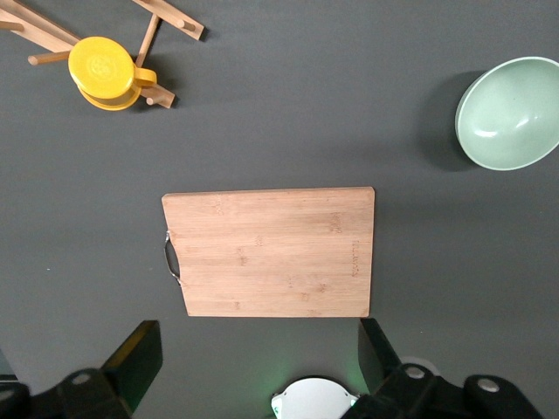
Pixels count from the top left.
Can you estimate how far the cutting board at (286,252) is from the pale green bowl at (507,113)?

37.0 cm

Measure the width of the cutting board from the image.

32.6 cm

How far does the cutting board lie from the point of view of this shot?

55.5 cm

